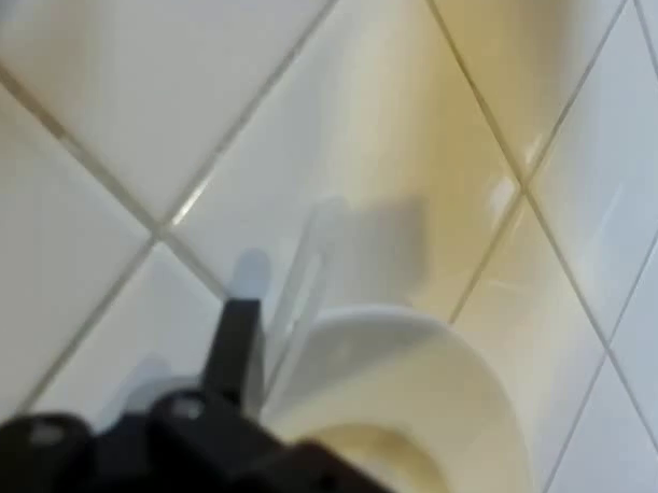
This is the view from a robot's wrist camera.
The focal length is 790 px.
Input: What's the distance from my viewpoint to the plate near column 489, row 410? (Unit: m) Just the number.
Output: 0.261
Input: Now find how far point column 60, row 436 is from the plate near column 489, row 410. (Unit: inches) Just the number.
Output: 7.1
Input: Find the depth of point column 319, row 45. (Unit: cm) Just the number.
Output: 21.1
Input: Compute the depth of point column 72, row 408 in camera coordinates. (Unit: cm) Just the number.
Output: 17.0
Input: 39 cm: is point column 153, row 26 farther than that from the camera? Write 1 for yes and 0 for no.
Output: 0
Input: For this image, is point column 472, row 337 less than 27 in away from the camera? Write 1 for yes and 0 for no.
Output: 1
